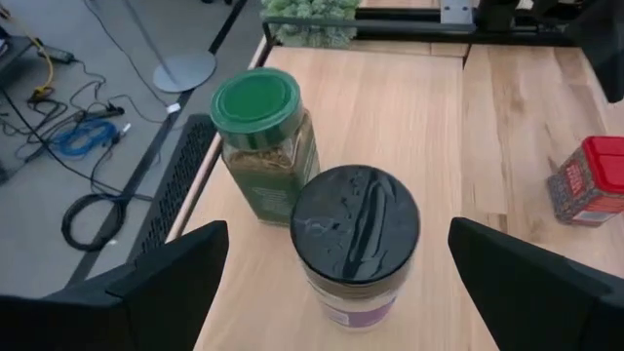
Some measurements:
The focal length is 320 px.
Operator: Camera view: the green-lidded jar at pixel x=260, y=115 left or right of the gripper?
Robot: left
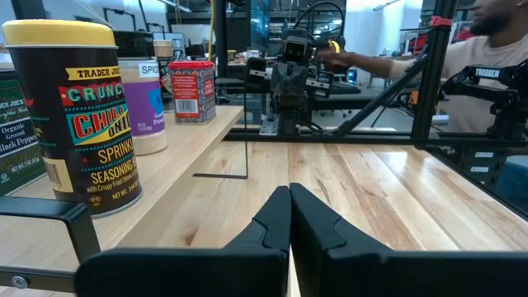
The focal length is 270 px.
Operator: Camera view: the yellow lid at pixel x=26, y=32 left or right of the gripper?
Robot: left
